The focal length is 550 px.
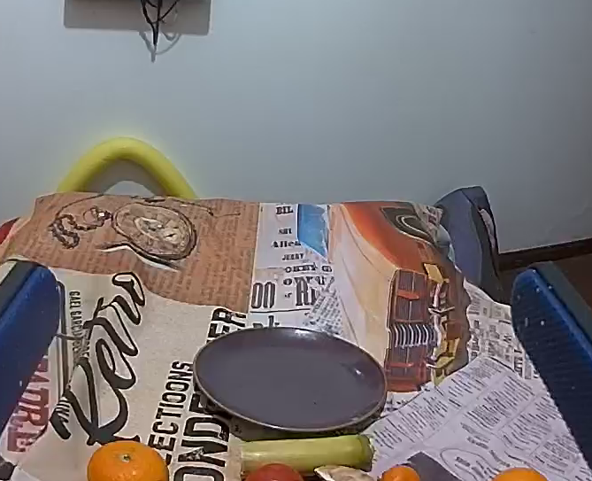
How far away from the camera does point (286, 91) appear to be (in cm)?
156.3

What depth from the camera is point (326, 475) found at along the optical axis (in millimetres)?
405

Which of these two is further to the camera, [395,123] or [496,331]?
[395,123]

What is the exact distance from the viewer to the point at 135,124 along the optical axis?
1.48 metres

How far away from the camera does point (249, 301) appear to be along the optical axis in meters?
0.71

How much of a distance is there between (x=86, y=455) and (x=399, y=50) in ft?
4.93

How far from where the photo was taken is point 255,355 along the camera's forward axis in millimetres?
592

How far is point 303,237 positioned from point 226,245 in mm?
119

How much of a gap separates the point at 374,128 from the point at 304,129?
0.23m

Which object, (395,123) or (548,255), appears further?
(548,255)

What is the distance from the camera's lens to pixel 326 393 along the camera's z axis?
1.786 feet

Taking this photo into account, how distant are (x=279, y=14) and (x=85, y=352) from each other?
4.022 feet

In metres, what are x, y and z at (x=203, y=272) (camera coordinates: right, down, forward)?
(-0.126, 0.046, 0.747)

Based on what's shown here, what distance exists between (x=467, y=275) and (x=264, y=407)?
1.27 meters

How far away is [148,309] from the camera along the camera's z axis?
0.65 metres

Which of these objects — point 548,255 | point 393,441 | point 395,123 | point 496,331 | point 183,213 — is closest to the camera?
point 393,441

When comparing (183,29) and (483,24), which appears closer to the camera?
(183,29)

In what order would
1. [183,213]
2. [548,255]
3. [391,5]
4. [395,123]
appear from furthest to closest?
1. [548,255]
2. [395,123]
3. [391,5]
4. [183,213]

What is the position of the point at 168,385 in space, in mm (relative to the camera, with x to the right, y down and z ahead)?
(-126, 151, 530)

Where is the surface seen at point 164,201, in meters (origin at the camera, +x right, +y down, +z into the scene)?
(-0.213, -0.059, 0.864)

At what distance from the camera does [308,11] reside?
4.854 ft

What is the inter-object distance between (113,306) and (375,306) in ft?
1.06

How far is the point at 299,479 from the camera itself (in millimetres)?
398
